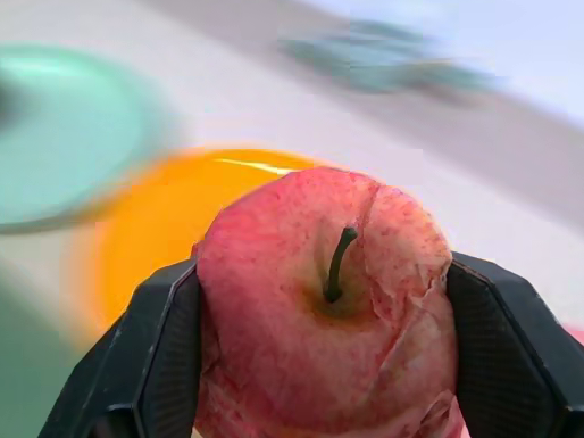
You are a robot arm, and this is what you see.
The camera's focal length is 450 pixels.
Operator: I'm wondering how far point (322, 76) is from the pink-red apple seen at (325, 330). Answer in centimetres.
Robot: 42 cm
Operator: Measure point (139, 406) to point (77, 216), straight line. Answer in centimetres.
Robot: 24 cm
Operator: closest to cam between point (231, 179) and point (339, 49)?
Robot: Point (231, 179)
Operator: Work out how far point (139, 406) is from the camera's viewpoint. Answer in centimetres.
Robot: 6 cm
